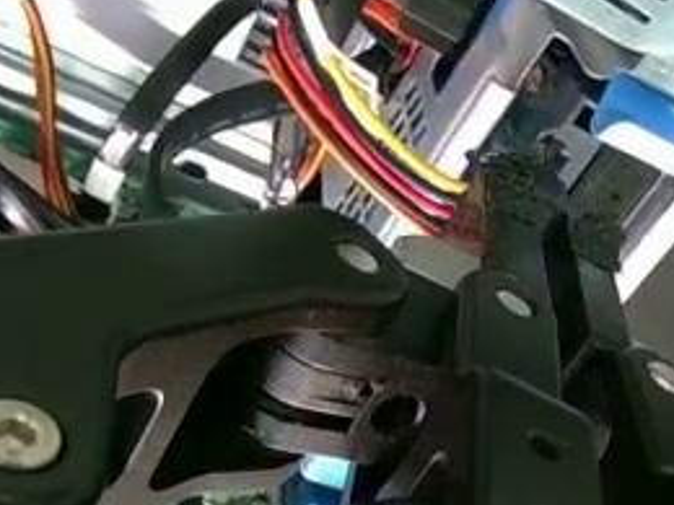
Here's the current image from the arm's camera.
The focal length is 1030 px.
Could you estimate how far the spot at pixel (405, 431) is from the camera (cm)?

It's roughly 11 centimeters from the lens.

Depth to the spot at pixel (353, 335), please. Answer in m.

The spot at pixel (353, 335) sits about 0.12 meters away.

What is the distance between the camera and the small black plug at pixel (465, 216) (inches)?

Its depth is about 6 inches.

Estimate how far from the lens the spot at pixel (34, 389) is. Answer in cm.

I'd say 8 centimeters.

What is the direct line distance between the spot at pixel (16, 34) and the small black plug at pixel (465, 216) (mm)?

They're about 208 millimeters apart.

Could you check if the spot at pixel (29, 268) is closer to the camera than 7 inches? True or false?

true

